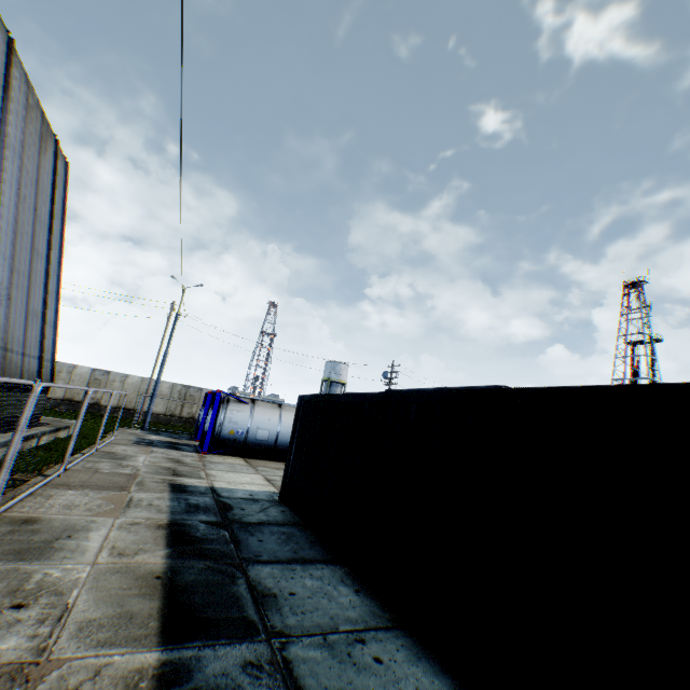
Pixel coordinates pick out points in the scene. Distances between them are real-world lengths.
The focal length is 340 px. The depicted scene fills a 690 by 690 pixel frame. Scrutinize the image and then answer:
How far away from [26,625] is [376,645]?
3.48 m

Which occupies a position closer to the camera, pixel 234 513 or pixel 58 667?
pixel 58 667

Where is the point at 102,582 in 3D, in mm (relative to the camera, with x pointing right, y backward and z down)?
(-2924, -4168, 2872)

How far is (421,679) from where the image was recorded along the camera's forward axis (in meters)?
3.41

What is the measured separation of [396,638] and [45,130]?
18.2 meters

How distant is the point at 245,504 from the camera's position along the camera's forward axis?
873 centimetres

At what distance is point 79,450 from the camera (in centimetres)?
1266

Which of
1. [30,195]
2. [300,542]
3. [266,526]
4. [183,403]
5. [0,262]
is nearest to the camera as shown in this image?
[300,542]

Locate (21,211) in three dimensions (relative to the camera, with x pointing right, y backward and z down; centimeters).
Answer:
(-1009, -1074, -415)

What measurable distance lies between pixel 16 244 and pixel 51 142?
5.43 metres

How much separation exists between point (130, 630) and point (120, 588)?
0.89 m

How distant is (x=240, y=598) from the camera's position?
14.2ft

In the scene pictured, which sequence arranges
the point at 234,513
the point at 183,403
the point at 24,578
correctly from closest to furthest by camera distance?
the point at 24,578
the point at 234,513
the point at 183,403

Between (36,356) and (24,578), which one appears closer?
(24,578)

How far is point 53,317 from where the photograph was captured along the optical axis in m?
13.7

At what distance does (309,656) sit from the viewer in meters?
3.49

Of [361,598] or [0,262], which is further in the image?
[0,262]

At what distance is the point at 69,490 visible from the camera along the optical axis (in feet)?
24.5

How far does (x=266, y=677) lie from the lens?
311 cm

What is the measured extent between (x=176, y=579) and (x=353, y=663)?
2526 millimetres

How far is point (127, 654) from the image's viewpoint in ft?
10.2

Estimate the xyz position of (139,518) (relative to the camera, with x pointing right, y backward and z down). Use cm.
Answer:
(-388, -652, 327)

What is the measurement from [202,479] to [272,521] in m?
4.16
